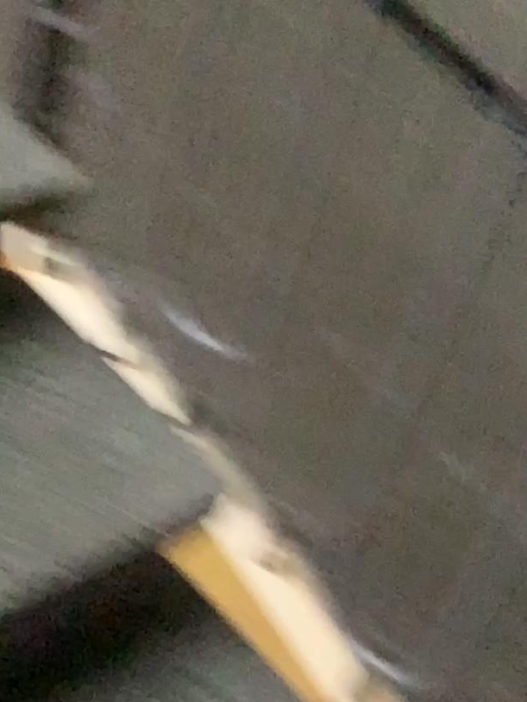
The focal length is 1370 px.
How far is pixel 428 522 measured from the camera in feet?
7.69

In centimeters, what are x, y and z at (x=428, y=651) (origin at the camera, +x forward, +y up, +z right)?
(219, -49, 27)

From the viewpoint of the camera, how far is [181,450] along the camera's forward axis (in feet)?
4.35

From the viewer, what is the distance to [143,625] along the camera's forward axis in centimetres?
127

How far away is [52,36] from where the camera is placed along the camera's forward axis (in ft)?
10.8

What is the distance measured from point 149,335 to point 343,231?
602mm

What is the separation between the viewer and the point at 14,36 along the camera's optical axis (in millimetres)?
3208

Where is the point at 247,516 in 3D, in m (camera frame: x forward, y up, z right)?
(2.30, -0.28, -0.03)

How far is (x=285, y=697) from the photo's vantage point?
1.34 meters

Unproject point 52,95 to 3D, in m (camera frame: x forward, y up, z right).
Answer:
(3.21, 0.59, -0.49)

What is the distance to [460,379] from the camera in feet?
8.53

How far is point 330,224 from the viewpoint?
2.95 metres

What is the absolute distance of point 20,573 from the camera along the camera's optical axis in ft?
3.83
